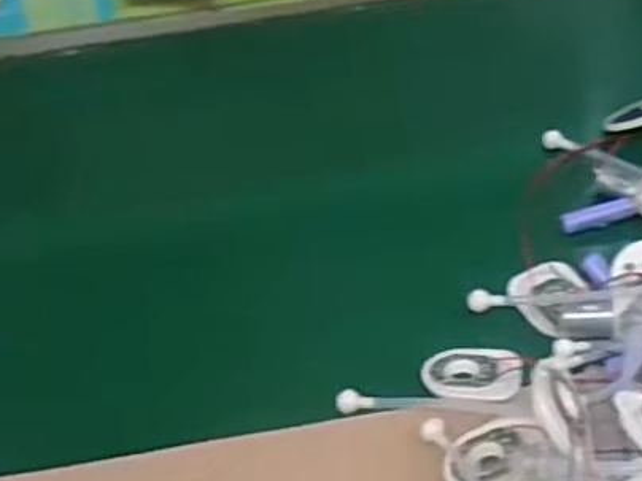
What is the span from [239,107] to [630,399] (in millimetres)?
534

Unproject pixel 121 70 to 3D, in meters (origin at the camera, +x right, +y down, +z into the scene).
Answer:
(-0.168, -0.144, 0.810)

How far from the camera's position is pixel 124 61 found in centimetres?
80.3

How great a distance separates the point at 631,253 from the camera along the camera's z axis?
566 mm

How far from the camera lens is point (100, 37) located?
29.83 inches

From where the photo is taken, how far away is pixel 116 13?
76.1 centimetres

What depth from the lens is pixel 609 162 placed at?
63.6 centimetres

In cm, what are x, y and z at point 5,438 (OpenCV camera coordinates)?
(-32.0, 20.5, 95.5)

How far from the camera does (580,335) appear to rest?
0.542 m

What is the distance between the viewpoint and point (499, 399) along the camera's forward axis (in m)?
0.504

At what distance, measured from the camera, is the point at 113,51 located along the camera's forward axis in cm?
78.8

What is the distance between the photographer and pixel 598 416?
1.472ft

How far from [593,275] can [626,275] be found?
0.075ft

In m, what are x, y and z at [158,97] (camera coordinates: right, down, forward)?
(-0.141, -0.125, 0.829)
